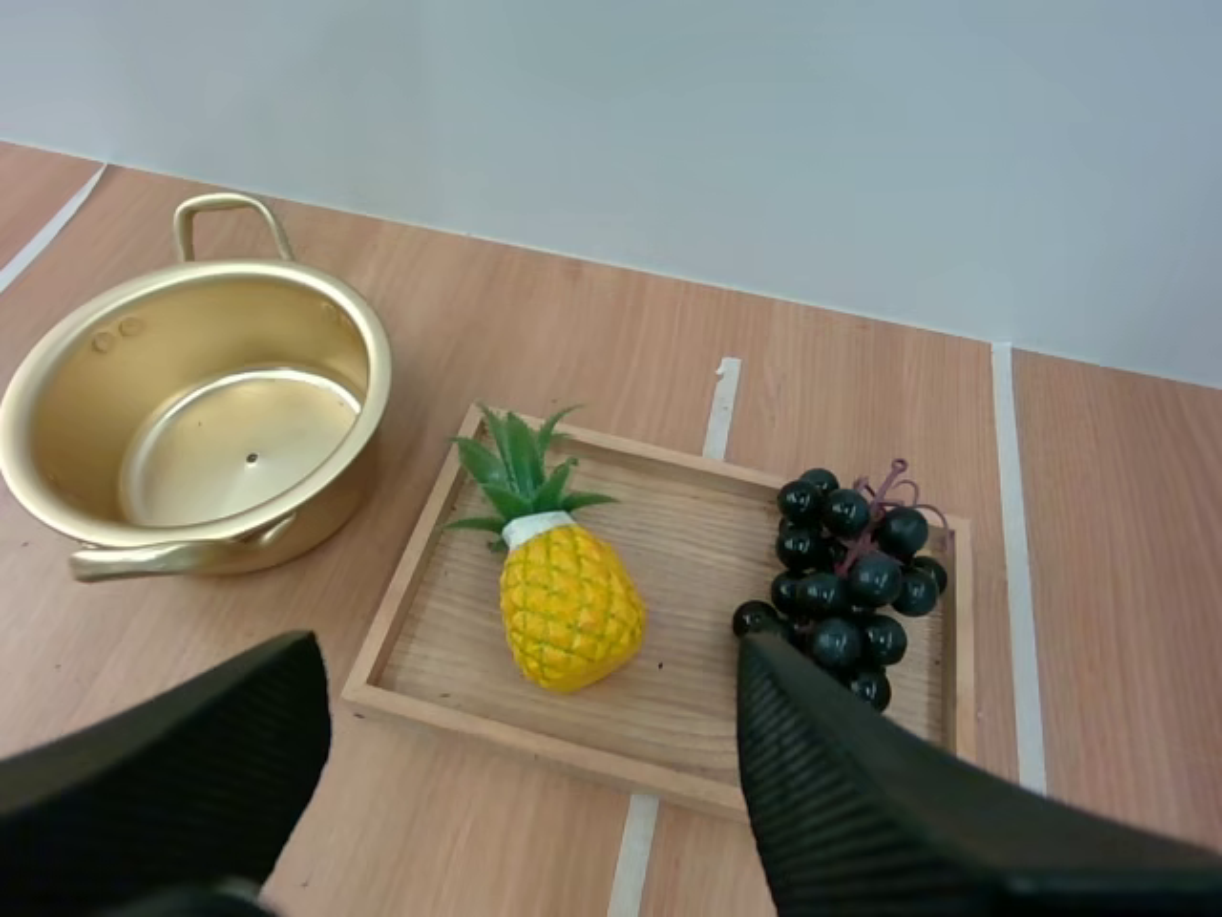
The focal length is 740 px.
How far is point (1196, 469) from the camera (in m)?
0.42
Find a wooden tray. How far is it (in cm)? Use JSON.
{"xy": [690, 526], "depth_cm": 37.1}
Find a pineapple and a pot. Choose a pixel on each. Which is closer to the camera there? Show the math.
Pineapple: at (569, 602), depth ≈ 28.6 cm
Pot: at (188, 425), depth ≈ 39.5 cm
Comparison: 28.6 < 39.5
Closer: pineapple
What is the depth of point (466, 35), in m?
0.38
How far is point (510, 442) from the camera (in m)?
0.33
